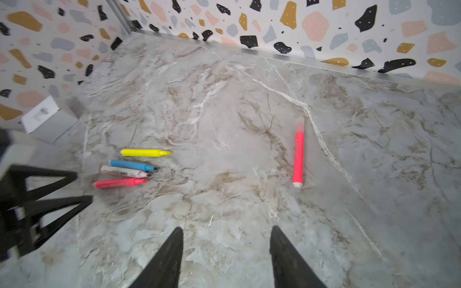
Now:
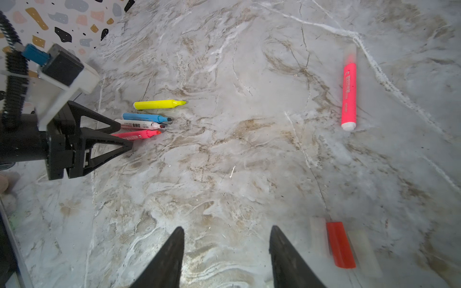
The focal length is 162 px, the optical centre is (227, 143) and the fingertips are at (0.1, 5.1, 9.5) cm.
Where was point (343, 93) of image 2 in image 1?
[295, 156]
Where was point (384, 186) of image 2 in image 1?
[322, 234]
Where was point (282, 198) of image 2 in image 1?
[250, 244]
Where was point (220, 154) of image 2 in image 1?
[201, 203]
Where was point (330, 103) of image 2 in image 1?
[287, 163]
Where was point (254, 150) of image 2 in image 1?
[229, 201]
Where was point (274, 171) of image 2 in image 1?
[244, 220]
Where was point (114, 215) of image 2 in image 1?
[101, 263]
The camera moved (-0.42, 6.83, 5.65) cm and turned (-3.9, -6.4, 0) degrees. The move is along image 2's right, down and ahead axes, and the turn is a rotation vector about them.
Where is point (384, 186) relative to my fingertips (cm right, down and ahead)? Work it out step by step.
In image 1: (322, 234)
Lens distortion: small
Without the rotation = (322, 234) rotated by (3.9, 6.4, 0) degrees = (344, 226)
Disparity in x = 344 - 384 = -40 px
Pixels from centre = 344 - 227 = 117 px
Depth = (focal length · move right - pixels from centre · move ahead) / disparity = (162 · (-0.42) - 117 · 5.65) / (-40) = (-68.04 - 661.05) / (-40) = -729.09 / (-40) = 18.2 cm
Right of the camera ≈ 17.8 cm
Down from the camera ≈ 4.6 cm
Offset = (right, down, depth) - fingertips = (17.8, 4.6, 18.2) - (0.1, 5.1, 9.5) = (17.7, -0.5, 8.7) cm
Would closing now pinch that exact spot? no
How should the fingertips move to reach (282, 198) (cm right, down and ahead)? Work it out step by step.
In image 1: (250, 244)
Lens distortion: small, but non-square pixels can throw off triangulation
Depth by eye ≈ 20.5 cm
Right of the camera ≈ 7.1 cm
Down from the camera ≈ 6.5 cm
Offset = (right, down, depth) - fingertips = (7.1, 6.5, 20.5) - (0.1, 5.1, 9.5) = (7.0, 1.4, 11.0) cm
Would closing now pinch that exact spot? no
